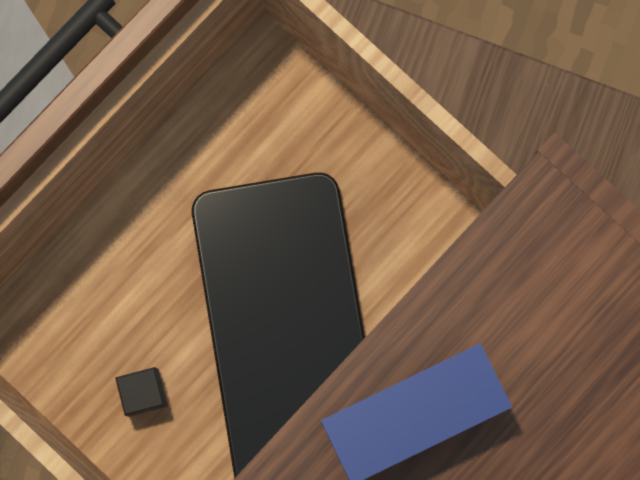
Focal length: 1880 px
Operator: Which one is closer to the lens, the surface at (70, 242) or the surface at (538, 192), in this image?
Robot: surface at (538, 192)
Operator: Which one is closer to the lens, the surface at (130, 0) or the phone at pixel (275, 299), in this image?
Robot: phone at pixel (275, 299)
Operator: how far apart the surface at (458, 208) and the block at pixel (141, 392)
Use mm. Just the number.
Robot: 185
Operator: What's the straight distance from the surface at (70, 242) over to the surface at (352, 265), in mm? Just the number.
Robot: 144
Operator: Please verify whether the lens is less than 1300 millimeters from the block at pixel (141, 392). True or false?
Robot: True.
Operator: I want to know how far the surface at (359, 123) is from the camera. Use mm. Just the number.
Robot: 960
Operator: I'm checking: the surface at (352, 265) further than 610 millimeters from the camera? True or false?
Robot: True.
